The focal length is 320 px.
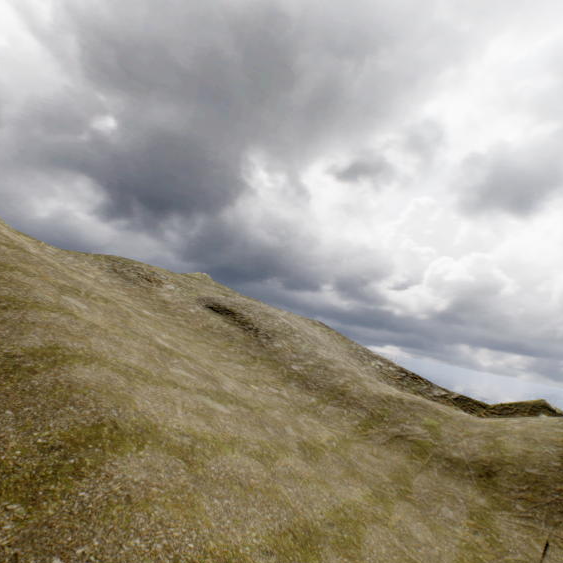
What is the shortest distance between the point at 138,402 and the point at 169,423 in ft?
3.15

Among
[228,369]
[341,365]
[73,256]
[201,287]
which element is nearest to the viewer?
[228,369]

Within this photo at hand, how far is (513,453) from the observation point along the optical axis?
631 inches

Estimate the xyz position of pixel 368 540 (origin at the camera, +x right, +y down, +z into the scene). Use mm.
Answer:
(2402, 7201, 8726)

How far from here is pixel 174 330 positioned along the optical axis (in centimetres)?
2313

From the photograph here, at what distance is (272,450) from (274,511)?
131 inches

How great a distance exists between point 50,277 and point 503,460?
22.6 m

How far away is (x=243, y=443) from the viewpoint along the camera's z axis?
9.90m

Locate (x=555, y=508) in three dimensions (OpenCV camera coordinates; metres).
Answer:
(11.07, 9.23, 12.89)

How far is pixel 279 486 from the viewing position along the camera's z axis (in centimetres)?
869

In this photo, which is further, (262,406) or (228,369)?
(228,369)

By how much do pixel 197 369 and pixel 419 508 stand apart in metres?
10.4

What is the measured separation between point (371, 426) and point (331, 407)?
256 cm

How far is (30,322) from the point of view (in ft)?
29.3

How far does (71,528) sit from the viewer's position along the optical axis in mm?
4572

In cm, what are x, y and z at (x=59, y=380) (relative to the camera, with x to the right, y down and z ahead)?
(-510, 230, 721)

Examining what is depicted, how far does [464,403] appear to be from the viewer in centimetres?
3921

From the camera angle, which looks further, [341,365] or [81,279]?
[341,365]

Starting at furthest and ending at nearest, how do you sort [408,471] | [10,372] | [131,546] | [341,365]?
[341,365], [408,471], [10,372], [131,546]

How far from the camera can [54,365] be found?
25.1 ft

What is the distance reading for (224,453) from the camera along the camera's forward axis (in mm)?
8440

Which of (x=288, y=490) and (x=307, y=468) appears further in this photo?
(x=307, y=468)

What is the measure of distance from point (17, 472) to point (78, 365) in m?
3.23
